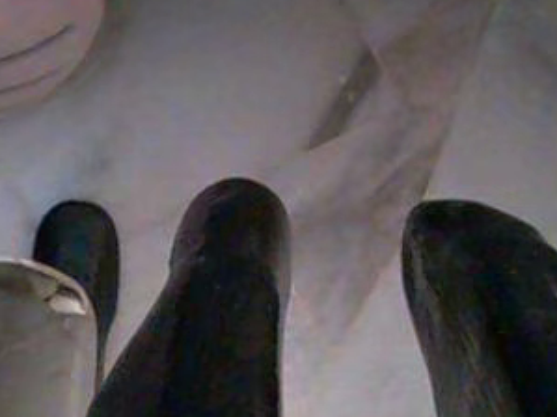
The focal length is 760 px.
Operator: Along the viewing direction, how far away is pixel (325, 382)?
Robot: About 64.2 cm from the camera.
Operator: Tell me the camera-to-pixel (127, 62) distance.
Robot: That's 60.6 cm.
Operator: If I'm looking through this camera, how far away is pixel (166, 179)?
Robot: Somewhere near 61.8 cm.
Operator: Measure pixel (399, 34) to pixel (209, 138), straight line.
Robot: They're about 19.1 cm apart.
